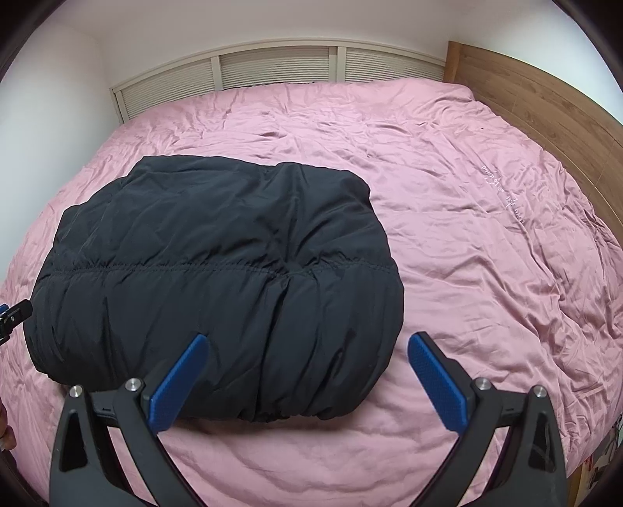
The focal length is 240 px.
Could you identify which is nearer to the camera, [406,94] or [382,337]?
[382,337]

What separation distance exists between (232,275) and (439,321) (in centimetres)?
28.7

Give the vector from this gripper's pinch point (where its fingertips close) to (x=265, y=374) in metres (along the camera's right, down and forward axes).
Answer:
(-0.036, 0.053, 0.050)

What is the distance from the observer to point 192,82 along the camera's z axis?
3.238 feet

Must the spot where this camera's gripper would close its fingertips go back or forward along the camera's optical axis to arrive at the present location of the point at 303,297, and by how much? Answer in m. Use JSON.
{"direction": "forward", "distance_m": 0.076}

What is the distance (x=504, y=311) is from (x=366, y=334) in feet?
1.027

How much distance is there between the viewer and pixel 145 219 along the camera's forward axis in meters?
0.212

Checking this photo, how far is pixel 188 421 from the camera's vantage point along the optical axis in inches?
8.83

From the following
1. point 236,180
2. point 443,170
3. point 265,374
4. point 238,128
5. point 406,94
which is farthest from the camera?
point 406,94

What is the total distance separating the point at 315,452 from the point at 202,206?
29.9cm

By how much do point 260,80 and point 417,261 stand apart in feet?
4.430

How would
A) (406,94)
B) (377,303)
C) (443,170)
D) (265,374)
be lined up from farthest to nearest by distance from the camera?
(406,94) > (443,170) > (377,303) > (265,374)

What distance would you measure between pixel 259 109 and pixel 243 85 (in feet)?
1.954

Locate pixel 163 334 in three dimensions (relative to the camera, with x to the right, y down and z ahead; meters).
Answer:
(-0.124, 0.061, 0.174)

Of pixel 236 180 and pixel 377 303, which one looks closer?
pixel 377 303

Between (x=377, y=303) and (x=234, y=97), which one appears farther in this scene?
(x=234, y=97)

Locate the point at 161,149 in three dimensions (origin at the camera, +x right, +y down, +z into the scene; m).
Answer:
(-0.479, -0.372, 0.612)

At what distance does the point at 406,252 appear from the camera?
1.263ft

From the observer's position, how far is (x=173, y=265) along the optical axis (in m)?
0.197

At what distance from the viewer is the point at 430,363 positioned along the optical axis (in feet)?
0.275

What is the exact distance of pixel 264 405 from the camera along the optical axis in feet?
0.615

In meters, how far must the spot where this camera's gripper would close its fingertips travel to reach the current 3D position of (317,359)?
0.065

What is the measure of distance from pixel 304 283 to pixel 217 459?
23.7cm

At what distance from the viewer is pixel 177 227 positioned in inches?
8.39

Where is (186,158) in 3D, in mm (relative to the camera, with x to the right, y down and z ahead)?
(-163, -141, 270)

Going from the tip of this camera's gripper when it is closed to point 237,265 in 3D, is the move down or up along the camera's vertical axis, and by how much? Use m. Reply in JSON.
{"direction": "up", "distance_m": 0.035}

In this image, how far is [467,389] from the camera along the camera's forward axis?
61 mm
